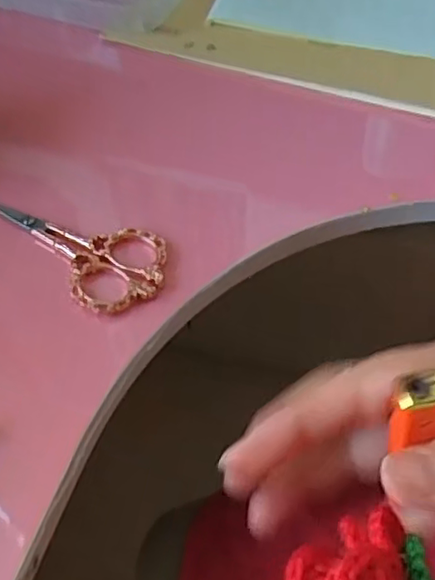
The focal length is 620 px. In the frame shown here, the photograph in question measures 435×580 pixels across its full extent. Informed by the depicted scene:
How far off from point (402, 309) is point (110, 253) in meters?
0.693

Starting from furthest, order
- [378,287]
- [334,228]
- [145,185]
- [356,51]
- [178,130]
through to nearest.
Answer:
1. [378,287]
2. [145,185]
3. [178,130]
4. [356,51]
5. [334,228]

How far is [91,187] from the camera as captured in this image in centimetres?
77.1

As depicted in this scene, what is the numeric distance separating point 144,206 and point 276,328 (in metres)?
0.298

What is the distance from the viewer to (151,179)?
76.1 cm

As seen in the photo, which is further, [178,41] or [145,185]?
[145,185]

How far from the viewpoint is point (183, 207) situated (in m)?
0.792

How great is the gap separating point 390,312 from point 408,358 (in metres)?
0.763

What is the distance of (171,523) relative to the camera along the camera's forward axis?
0.520 meters

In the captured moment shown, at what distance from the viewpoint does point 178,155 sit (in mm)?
719

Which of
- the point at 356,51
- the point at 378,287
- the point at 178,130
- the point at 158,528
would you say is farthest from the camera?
the point at 378,287

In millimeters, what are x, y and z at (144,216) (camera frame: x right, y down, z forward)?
(-93, -94, 804)

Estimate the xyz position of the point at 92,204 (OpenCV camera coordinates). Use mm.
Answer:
(-155, -106, 785)

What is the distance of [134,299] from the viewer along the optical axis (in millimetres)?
294

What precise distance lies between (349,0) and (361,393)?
1.165 ft

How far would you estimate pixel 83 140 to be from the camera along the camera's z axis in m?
0.719

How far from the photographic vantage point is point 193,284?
86.9 cm

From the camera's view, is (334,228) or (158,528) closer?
(334,228)

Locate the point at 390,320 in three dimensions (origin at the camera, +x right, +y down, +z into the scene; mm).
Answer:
(264, 46, 935)

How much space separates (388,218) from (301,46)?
14.9cm

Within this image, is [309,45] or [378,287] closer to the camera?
[309,45]

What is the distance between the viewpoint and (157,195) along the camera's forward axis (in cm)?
77.8

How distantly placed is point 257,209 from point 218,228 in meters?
0.061
